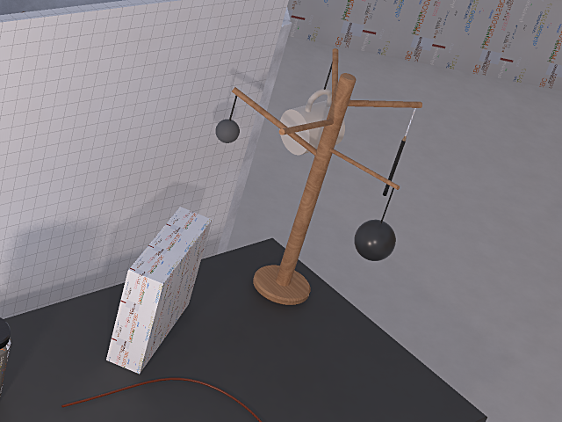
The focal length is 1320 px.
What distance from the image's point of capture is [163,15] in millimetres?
2096

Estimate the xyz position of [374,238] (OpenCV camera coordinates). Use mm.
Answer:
(146, 43, 2071)

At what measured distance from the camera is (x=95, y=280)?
235.3cm

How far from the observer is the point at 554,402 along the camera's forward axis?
11.225ft

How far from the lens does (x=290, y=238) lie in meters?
2.23

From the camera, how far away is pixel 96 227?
227.2cm

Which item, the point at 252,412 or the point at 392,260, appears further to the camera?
the point at 392,260

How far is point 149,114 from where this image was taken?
220.5 centimetres

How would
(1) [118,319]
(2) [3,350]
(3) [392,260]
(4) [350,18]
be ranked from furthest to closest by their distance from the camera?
1. (4) [350,18]
2. (3) [392,260]
3. (1) [118,319]
4. (2) [3,350]

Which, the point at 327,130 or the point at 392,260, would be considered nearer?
the point at 327,130

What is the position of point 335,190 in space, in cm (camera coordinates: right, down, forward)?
(16.8, -6.3, 404.8)

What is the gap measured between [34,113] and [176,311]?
15.09 inches

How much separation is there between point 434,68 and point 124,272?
283.9 centimetres

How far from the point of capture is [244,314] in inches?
86.76

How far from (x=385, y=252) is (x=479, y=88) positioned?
299.7 cm

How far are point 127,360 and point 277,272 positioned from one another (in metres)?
0.40

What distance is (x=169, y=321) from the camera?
2081mm
